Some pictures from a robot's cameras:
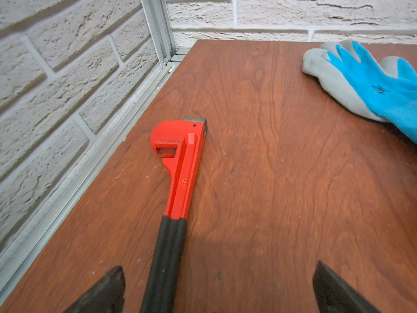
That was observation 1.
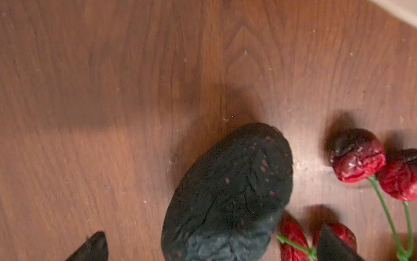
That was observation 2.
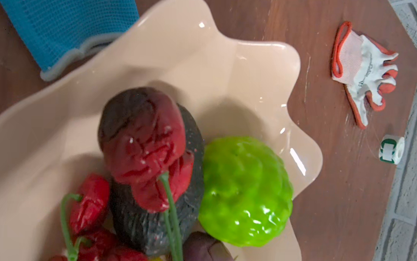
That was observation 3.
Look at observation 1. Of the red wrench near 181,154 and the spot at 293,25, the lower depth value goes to the red wrench near 181,154.
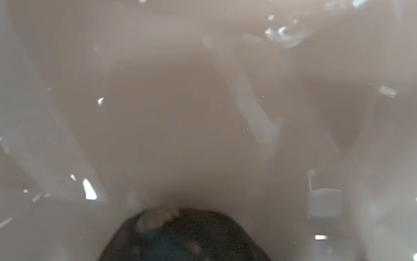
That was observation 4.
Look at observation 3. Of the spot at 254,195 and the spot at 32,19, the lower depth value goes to the spot at 32,19.
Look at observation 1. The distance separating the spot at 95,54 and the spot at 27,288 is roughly 26.7 centimeters.
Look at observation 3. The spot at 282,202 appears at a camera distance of 17.6 centimeters.
